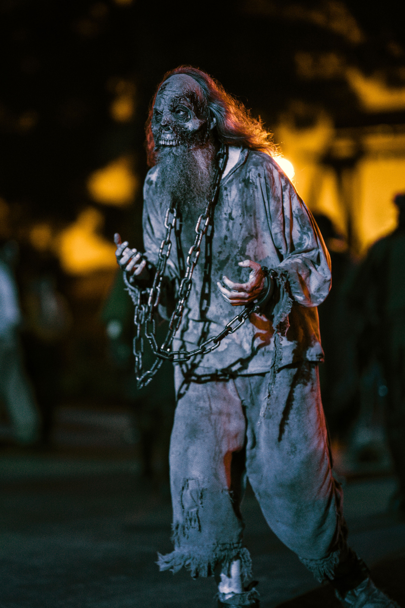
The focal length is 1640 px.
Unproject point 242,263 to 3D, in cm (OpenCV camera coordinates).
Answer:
(13, -13, 518)

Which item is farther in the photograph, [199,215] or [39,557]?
[39,557]

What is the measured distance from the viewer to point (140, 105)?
25453mm

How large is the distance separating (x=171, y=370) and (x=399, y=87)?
10.2m

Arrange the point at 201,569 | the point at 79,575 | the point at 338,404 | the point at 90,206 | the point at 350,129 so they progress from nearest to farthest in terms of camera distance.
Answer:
the point at 201,569 → the point at 79,575 → the point at 338,404 → the point at 350,129 → the point at 90,206

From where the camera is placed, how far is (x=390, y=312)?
435 inches

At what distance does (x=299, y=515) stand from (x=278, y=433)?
288 millimetres

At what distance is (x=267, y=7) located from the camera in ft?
73.3

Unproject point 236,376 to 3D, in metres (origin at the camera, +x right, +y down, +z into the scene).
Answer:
(0.12, 0.26, 5.79)

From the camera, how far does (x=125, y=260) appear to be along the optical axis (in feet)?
19.0

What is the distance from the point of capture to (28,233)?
101ft

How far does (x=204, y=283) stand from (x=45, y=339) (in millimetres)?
14069

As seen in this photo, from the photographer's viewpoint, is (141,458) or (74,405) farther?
(74,405)

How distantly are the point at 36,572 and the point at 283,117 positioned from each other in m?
16.6

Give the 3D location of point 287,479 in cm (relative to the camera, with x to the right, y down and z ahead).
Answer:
(29, 60, 555)

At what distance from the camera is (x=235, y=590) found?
5711 millimetres

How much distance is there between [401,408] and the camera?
1086 cm

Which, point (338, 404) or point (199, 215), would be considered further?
point (338, 404)

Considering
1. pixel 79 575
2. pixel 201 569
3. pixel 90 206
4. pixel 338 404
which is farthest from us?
pixel 90 206

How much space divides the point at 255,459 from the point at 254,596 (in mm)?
485

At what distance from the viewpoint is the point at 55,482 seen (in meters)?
14.1

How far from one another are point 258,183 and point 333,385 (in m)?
7.27

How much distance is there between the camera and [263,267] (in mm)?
5484
